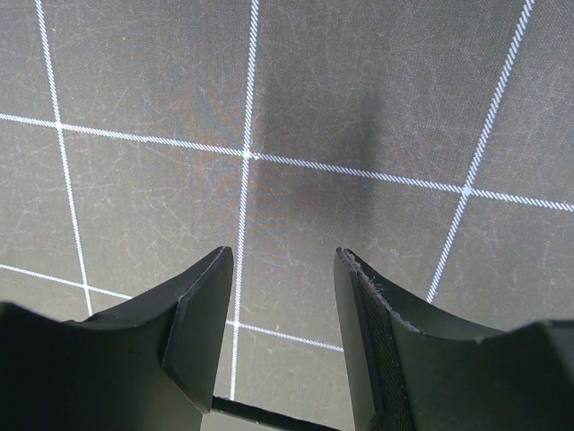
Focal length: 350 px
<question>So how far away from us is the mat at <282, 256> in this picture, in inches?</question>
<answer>Approx. 7.6 in</answer>
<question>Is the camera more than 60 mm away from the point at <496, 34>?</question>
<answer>Yes</answer>
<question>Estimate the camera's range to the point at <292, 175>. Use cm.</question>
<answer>Approx. 17.3 cm</answer>
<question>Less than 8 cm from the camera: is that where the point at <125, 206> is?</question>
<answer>No</answer>
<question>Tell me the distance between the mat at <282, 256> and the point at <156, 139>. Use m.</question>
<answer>Approx. 0.091 m</answer>
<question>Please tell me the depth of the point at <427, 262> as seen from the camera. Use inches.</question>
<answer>Approx. 6.9 in</answer>
